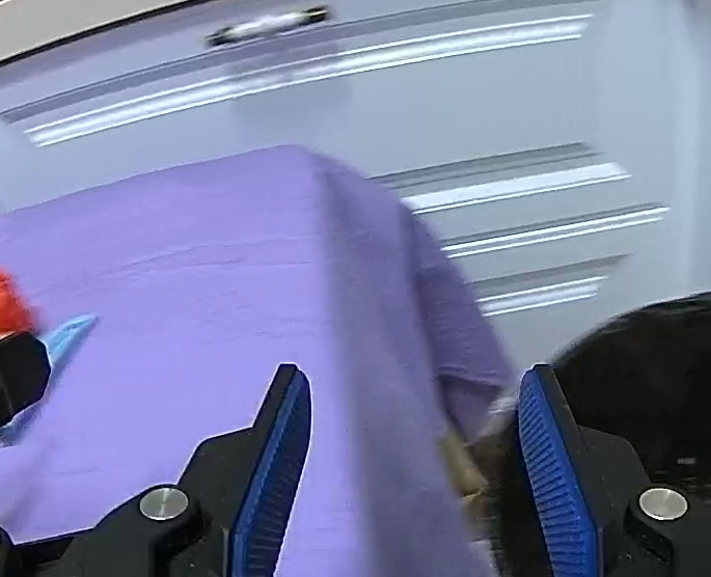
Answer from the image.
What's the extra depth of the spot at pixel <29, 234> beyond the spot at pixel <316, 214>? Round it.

0.06 m

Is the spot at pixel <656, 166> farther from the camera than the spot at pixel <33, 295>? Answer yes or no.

yes

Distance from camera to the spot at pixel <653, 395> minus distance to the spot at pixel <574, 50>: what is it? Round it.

-0.22 m

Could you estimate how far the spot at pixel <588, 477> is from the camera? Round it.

0.09 m

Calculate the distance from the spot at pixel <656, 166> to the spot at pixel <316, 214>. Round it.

0.45 m

